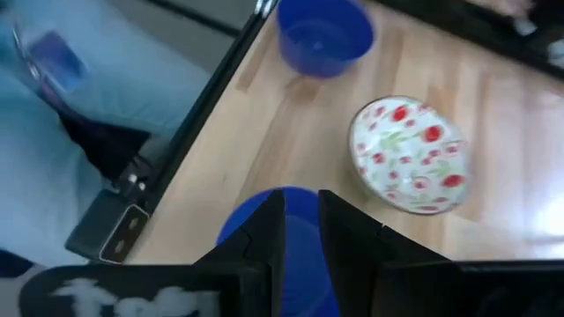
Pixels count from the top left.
Estimate the gripper-frame move that brings the fingertips to the top blue bowl at 326,26. Answer: The arm brings its fingertips to the top blue bowl at 326,26 by translating the gripper 46 mm to the right, 85 mm up and 296 mm forward.
Does the end effector have to travel left to line up with the patterned bowl at 406,143? Answer: nope
How far away along the pointing direction is the patterned bowl at 406,143 from the gripper fingertips? Answer: Ignoring sideways offset, the patterned bowl at 406,143 is ahead of the fingertips along the approach axis by 201 mm.
